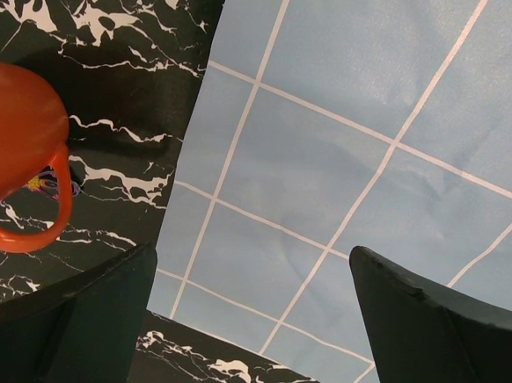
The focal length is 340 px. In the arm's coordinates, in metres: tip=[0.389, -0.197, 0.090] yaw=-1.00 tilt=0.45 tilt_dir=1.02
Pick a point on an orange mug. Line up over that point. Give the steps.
Orange mug: at (20, 113)
Spot straight below the gripper: (279, 186)
Gap right in the picture ≈ -0.138 m
Gap up in the picture ≈ 0.046 m
Picture right, in the arm's axes = (cos(yaw), sin(yaw)) = (cos(-1.00), sin(-1.00)) = (0.540, -0.841)
Picture up, in the arm's axes = (-sin(yaw), cos(yaw)) = (0.841, 0.540)
Move = gap right × picture right + gap up × picture up = -0.138 × (0.540, -0.841) + 0.046 × (0.841, 0.540) = (-0.036, 0.141) m
Goal = tip + move = (0.389, -0.197) + (-0.036, 0.141) = (0.353, -0.056) m
Length of the move = √((-0.036)² + 0.141²) = 0.146 m
Lined up already (within 0.02 m)? 0.146 ≥ 0.02, so no
